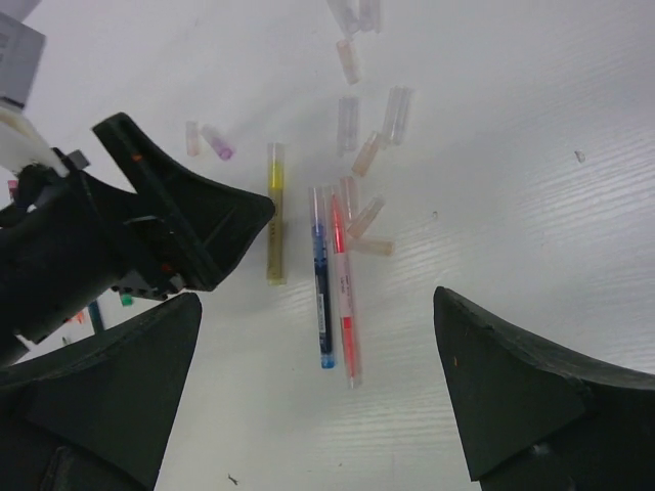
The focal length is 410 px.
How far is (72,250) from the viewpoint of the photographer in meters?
0.20

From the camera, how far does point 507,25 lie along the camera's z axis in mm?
257

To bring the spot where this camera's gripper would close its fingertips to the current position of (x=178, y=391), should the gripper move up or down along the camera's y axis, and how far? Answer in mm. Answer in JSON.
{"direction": "down", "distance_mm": 27}

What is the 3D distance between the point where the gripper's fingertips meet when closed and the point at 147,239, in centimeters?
12.5

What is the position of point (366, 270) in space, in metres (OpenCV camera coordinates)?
(0.028, 0.016, 0.300)

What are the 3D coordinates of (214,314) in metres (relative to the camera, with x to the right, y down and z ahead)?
(-0.106, 0.061, 0.372)

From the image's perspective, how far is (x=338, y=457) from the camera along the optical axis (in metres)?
0.31

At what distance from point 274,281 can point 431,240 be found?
5.25 inches

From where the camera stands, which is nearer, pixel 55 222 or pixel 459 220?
pixel 55 222

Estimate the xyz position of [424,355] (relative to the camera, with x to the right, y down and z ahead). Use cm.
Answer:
(6.5, 7.4, 27.8)

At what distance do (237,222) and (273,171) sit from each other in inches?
3.89

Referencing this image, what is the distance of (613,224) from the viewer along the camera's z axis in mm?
228

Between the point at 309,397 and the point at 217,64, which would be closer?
the point at 309,397

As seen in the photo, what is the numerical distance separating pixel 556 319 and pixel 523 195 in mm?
78

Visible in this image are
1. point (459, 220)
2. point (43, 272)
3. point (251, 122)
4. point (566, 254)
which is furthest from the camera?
point (251, 122)

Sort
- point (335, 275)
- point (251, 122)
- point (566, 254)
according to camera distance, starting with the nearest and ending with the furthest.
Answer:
point (566, 254) → point (335, 275) → point (251, 122)

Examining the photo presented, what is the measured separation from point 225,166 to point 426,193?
189 millimetres

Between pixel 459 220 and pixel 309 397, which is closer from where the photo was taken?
pixel 459 220

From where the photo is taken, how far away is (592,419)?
61 millimetres

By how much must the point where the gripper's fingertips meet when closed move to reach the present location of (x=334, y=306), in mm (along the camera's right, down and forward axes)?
(9, 25, 162)

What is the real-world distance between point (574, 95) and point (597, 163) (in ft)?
0.14

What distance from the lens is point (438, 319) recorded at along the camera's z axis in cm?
14.4

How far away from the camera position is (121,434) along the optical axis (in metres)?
0.09

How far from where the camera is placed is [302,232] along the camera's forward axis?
0.33 m

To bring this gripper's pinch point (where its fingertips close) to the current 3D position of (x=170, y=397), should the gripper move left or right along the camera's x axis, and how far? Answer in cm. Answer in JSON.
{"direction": "left", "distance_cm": 4.3}

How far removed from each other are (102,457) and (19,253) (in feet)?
0.48

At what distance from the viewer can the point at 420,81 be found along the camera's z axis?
0.28 metres
